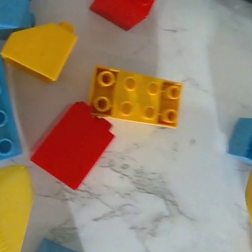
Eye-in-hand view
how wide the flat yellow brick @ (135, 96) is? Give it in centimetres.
3.1
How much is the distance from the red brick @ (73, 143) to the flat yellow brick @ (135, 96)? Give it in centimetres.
5.1
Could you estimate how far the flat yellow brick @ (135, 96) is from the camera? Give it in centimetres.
18.9
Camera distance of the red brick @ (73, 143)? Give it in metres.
0.163
